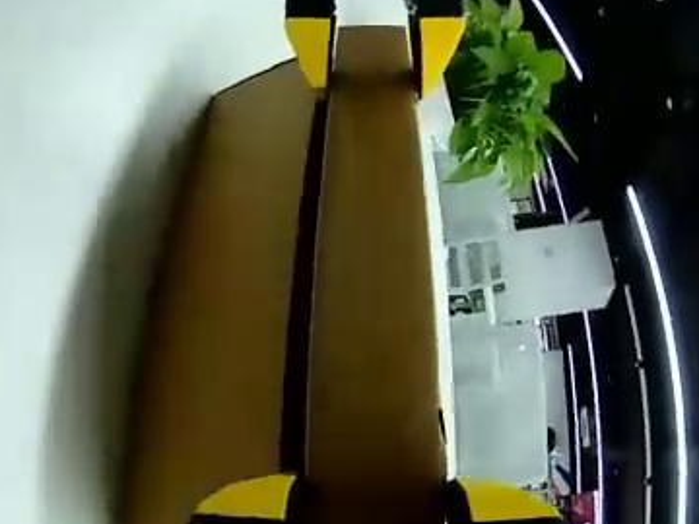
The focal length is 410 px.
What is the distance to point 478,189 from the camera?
179.8 centimetres

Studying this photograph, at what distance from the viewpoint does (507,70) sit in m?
0.571

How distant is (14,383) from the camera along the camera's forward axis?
116 millimetres

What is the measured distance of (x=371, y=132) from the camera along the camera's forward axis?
17.1cm

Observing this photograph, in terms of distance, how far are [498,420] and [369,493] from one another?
1053 millimetres

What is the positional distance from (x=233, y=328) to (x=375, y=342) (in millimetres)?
69

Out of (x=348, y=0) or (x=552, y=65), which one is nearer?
(x=552, y=65)

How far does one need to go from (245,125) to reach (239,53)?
13.2 centimetres

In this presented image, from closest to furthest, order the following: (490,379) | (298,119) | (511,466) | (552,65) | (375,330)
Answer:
(375,330)
(298,119)
(552,65)
(511,466)
(490,379)

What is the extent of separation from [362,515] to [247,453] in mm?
55

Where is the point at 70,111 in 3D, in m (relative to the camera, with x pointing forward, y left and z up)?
(0.159, 0.137, 0.078)

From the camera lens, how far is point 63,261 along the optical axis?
0.495 feet

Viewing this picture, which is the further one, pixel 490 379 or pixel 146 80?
pixel 490 379

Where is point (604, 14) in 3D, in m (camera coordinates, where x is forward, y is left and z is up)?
(3.157, -2.670, 2.735)

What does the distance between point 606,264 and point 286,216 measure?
6057 millimetres

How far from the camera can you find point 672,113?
2644 mm

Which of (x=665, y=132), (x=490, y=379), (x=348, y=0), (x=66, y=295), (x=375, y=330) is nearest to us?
(x=375, y=330)

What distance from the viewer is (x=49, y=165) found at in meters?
0.147

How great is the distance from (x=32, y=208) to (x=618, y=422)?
6011 mm

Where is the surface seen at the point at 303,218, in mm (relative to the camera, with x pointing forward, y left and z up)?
(168, 19, 18)

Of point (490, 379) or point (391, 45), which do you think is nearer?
point (391, 45)

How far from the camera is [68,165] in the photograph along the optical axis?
15.8 centimetres

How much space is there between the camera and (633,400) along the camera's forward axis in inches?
158.31
